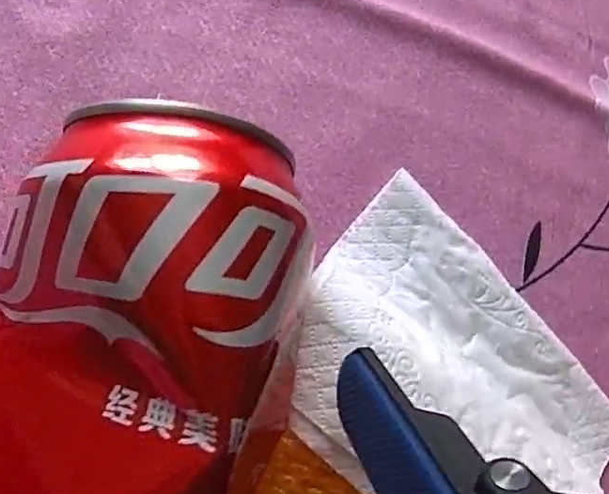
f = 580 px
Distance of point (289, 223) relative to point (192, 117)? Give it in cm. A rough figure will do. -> The distance is about 3cm.
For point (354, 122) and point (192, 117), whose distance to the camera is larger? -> I'd go with point (354, 122).
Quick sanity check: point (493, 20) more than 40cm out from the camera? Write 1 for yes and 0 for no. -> 0
